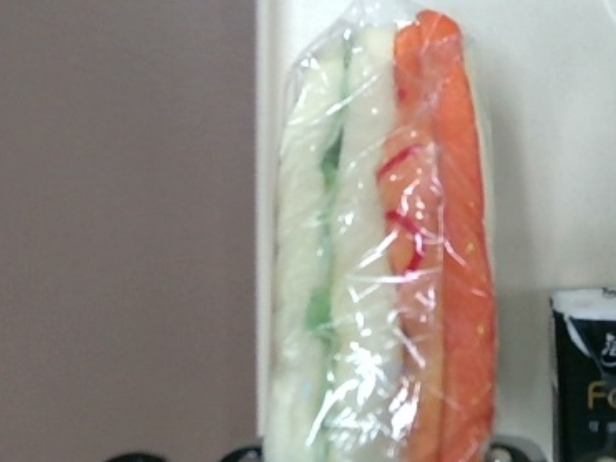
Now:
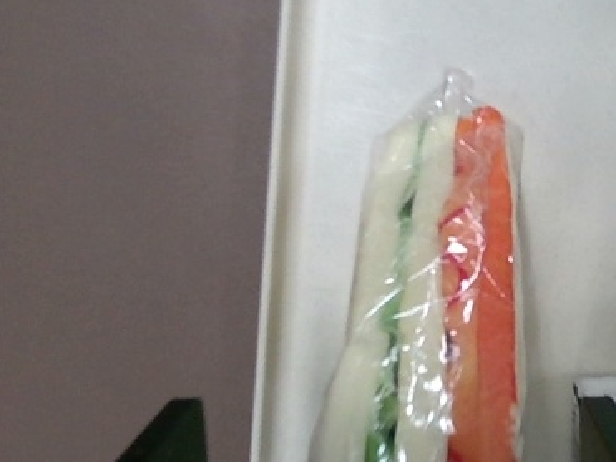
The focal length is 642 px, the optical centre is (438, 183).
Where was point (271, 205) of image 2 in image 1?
[262, 143]
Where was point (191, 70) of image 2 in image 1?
[175, 14]
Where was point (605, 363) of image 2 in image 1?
[579, 277]
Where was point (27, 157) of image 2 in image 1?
[23, 104]
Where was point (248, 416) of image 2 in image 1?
[253, 336]
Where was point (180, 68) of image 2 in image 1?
[164, 12]
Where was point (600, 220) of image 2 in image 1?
[573, 146]
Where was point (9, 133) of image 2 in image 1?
[2, 82]
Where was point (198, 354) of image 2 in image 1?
[203, 283]
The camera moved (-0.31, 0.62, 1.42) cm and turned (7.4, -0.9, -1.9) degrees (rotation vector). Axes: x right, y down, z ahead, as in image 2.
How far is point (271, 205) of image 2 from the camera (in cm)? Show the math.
Same point in image 1: (262, 143)
Lens distortion: small
With the camera's turn undone = (262, 143) rotated by (-7.4, 0.9, 1.9) degrees = (273, 220)
Parallax in y = 220 − 205 = 15 px
Pixels from centre = 220 − 183 = 37 px
Depth = (focal length × move down − pixels from centre × move ahead) ÷ parallax = (642 × 0.62 − 37 × 1.42) ÷ 15 = (398.04 − 52.54) ÷ 15 = 345.5 ÷ 15 = 23.0 cm
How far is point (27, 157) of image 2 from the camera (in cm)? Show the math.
Same point in image 1: (23, 104)
Lens distortion: too large to triangulate
Depth by eye ≈ 25.4 cm
